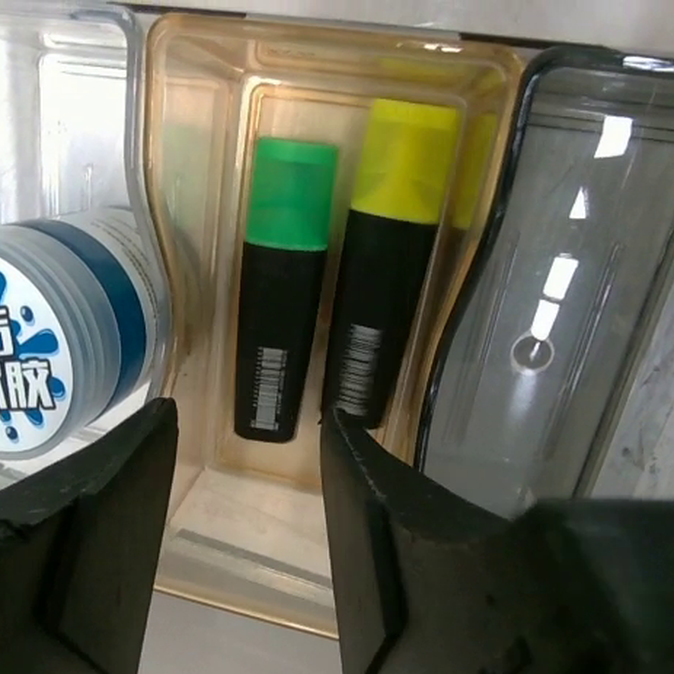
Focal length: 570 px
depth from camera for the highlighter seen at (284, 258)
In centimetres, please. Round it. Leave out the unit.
18
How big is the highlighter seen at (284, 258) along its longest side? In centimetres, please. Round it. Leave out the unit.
10
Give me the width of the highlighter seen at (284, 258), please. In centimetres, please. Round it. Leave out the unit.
3
